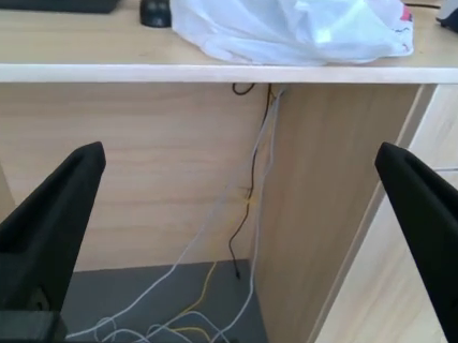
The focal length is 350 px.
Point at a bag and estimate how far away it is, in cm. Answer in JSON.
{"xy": [262, 16], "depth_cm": 33.0}
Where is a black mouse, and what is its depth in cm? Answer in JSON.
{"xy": [154, 6], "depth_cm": 44.5}
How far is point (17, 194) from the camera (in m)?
0.937
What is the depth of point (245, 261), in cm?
119.1
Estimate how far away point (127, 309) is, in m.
1.063
